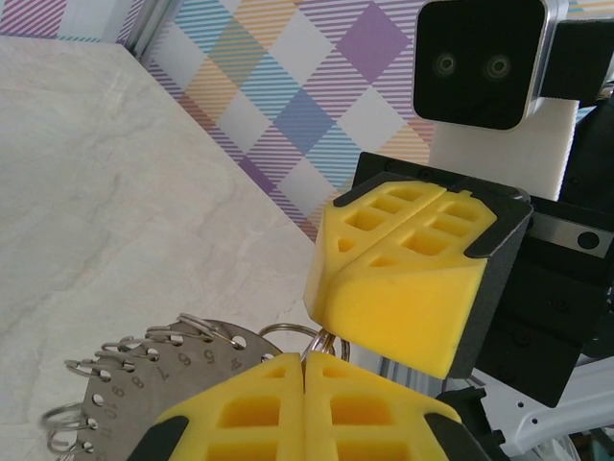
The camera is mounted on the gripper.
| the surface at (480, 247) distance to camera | 0.096 m |
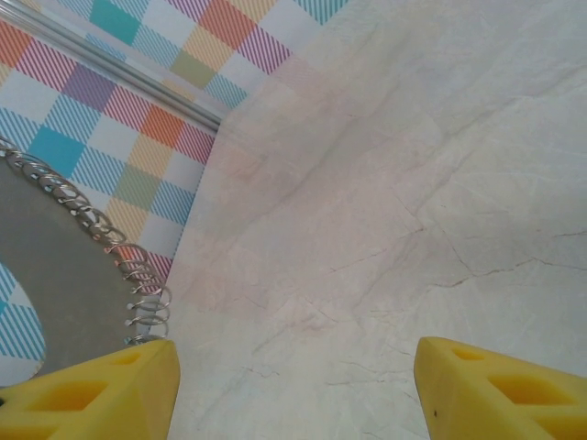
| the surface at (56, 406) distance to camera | 0.070 m |
